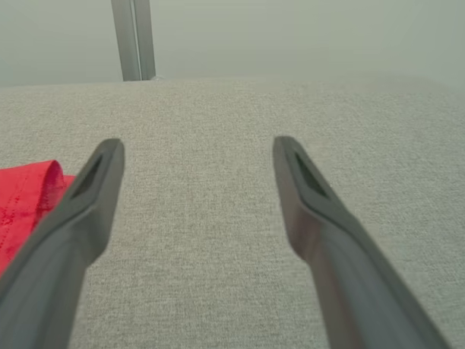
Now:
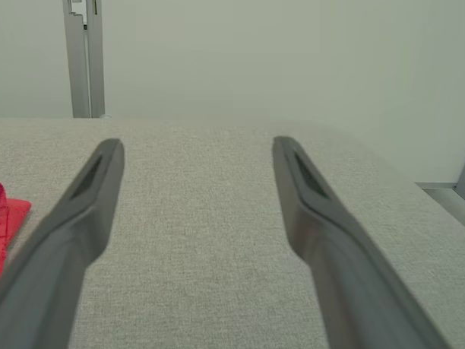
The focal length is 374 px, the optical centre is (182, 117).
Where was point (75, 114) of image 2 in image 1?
[125, 74]
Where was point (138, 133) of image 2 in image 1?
[199, 94]
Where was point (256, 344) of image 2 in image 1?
out of view
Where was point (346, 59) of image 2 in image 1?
out of view
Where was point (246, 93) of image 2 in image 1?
[310, 43]
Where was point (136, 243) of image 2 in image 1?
[215, 225]
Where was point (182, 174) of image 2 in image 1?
[257, 140]
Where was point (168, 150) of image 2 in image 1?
[236, 113]
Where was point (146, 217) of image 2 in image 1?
[222, 193]
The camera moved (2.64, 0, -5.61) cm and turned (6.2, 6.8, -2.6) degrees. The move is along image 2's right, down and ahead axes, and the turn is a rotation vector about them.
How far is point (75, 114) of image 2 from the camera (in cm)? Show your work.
Same point in image 1: (125, 74)
Lens distortion: small
With the camera's turn undone = (125, 74) rotated by (-6.2, -6.8, 2.6) degrees = (80, 111)
Shift in x = 80 - 75 = 5 px, too small to triangulate
Depth: about 81.9 cm
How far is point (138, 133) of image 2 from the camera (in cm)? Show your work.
Same point in image 1: (199, 94)
Lens distortion: small
With the camera's turn undone = (199, 94) rotated by (-6.2, -6.8, 2.6) degrees = (155, 134)
Shift in x = 155 - 138 = 17 px
Pixels from centre = 155 - 182 = -27 px
Depth = (focal length * move right - pixels from centre * move ahead) / shift = (374 * 2.64 - (-27) * (-5.61)) / 17 = (987.36 - 151.47) / 17 = 835.89 / 17 = 49.2 cm
